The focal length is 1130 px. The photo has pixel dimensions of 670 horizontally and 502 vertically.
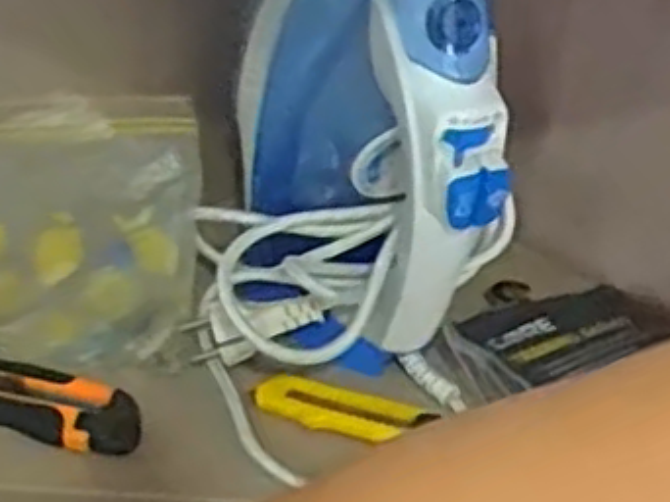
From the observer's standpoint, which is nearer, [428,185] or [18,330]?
[428,185]

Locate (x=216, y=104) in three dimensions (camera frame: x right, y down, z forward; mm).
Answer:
(-67, -82, 632)

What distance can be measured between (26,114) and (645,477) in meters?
0.40

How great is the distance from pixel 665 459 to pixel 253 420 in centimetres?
35.5

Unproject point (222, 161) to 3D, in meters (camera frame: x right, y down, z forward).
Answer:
(-0.066, -0.052, 0.662)

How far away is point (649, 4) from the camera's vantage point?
57.3cm

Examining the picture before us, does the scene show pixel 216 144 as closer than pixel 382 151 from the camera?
No

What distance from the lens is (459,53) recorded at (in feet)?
1.66

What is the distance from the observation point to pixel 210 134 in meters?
0.65

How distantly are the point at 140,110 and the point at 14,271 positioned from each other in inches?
4.32

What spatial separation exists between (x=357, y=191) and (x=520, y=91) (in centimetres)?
13.9

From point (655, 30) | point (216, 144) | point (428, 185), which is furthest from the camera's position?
point (216, 144)

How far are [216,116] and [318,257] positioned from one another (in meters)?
0.11

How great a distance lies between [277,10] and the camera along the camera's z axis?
21.48 inches

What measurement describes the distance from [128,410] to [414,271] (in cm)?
15.6

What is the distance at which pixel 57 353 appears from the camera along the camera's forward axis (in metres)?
0.61

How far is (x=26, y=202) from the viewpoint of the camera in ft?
1.92

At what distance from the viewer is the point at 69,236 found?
59.8 cm

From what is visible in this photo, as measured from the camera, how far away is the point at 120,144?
1.941 feet

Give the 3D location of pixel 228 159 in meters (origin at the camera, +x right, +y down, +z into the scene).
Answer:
(-0.063, -0.054, 0.662)

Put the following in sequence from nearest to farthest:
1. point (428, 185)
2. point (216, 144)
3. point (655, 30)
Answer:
point (428, 185)
point (655, 30)
point (216, 144)

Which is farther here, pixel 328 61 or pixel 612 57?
pixel 612 57

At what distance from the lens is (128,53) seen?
0.58m
